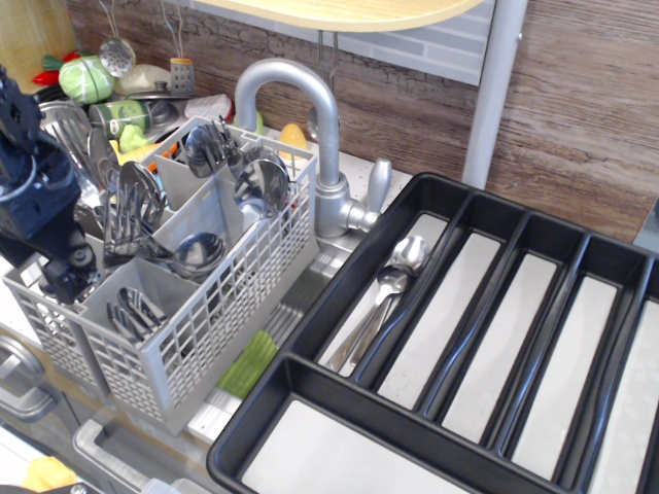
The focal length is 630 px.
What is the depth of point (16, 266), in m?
0.426
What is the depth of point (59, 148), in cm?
35.2
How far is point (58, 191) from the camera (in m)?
0.367
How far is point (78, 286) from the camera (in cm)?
41.2
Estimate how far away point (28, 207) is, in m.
0.351
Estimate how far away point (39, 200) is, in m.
0.356
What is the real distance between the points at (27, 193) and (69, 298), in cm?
8.4
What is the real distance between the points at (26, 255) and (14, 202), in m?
0.101
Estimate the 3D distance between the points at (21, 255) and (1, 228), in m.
0.062
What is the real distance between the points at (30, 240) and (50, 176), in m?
0.041
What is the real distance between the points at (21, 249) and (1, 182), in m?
0.106
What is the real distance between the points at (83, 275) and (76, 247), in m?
0.020
